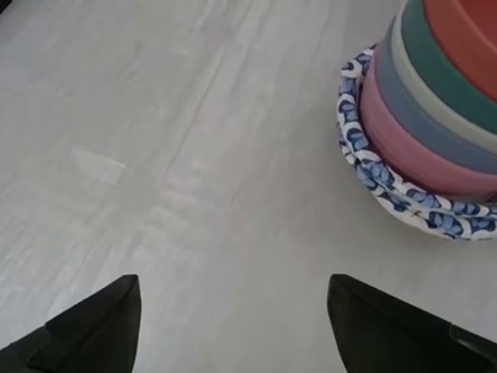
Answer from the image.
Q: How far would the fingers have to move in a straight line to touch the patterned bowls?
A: 6.7 inches.
